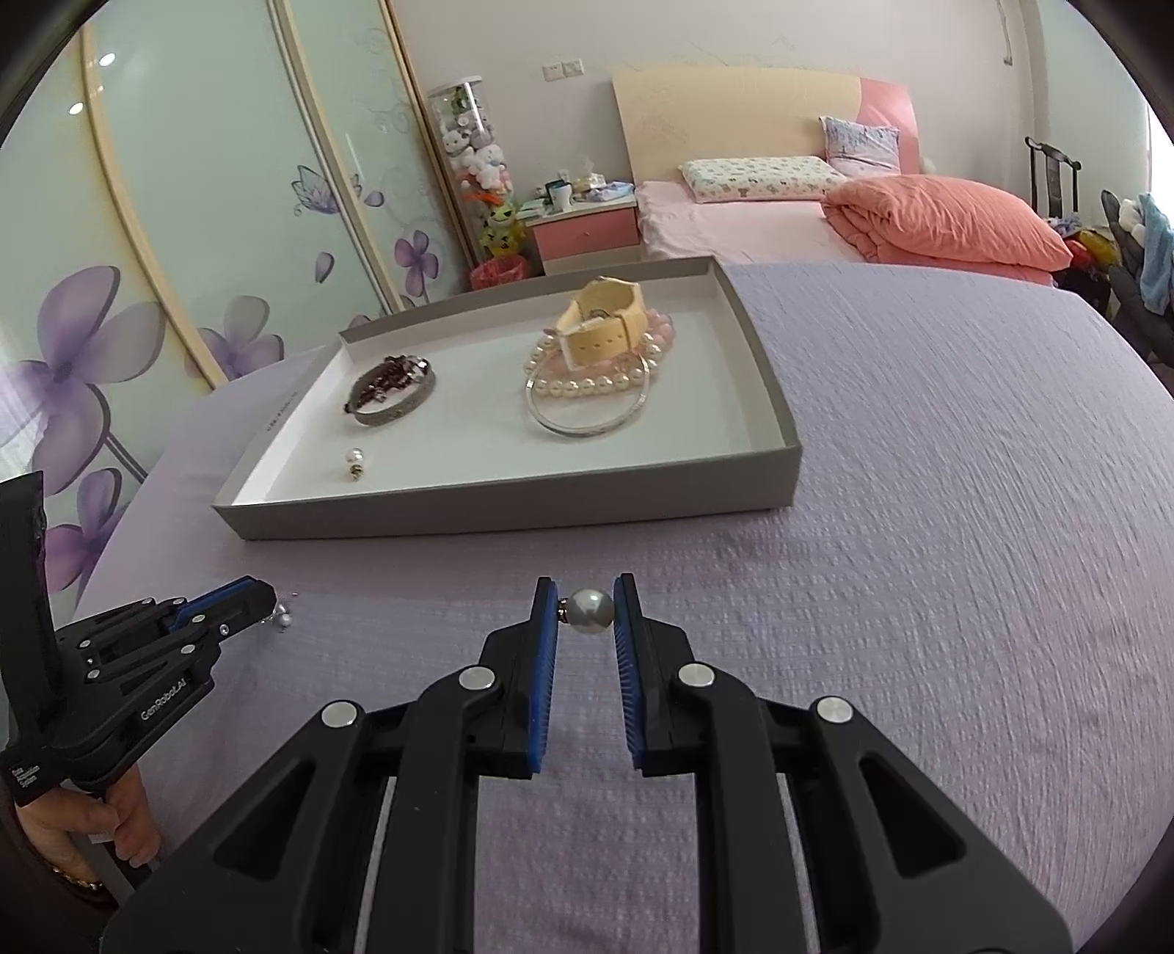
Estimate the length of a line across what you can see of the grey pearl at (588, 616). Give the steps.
Physical size ≈ 1.3 cm
Endpoints: (588, 588), (588, 633)
Size in pixels = 633 - 588 = 45 px
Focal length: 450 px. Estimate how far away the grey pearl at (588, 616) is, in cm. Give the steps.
Depth = focal length · physical size / size in pixels = 450 · 1.3 / 45 = 13.0 cm
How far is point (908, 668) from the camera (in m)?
0.12
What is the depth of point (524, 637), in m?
0.09
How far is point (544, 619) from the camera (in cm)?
9.5
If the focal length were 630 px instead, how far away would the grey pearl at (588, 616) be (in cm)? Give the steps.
Depth = focal length · physical size / size in pixels = 630 · 1.3 / 45 = 18.2 cm
